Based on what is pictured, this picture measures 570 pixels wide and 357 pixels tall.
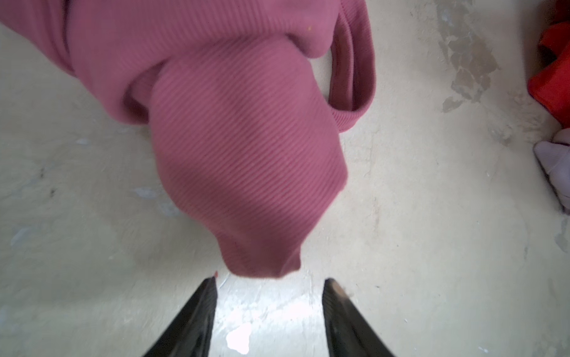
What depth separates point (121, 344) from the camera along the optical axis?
116mm

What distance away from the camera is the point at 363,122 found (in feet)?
0.614

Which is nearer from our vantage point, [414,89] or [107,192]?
[107,192]

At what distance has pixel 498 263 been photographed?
9.71 inches

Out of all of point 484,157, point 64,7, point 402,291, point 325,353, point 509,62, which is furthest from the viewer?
point 509,62

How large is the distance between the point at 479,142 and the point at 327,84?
0.194 m

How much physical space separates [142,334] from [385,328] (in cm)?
18.2

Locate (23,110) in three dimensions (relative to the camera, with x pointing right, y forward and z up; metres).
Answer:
(-0.141, 0.101, 0.034)

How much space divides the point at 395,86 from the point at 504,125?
0.550ft

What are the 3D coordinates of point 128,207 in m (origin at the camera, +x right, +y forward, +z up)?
(-0.093, 0.119, -0.016)

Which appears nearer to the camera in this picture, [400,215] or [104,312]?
[104,312]

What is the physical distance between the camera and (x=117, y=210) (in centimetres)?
11.7

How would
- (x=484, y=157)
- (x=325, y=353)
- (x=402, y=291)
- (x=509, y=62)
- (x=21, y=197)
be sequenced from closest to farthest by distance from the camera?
(x=21, y=197) → (x=325, y=353) → (x=402, y=291) → (x=484, y=157) → (x=509, y=62)

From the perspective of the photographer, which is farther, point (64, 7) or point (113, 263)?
point (113, 263)

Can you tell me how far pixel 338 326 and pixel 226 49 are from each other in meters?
0.098

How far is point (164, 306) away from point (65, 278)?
0.054 meters

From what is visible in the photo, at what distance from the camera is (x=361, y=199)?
18.3 cm

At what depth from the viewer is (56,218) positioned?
0.106 m

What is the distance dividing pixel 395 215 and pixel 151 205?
0.194 meters

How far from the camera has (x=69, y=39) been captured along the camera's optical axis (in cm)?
7.3

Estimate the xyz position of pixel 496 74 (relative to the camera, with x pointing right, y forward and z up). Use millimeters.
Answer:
(250, 264, 116)

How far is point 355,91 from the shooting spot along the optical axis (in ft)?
0.531

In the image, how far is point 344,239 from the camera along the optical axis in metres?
0.175
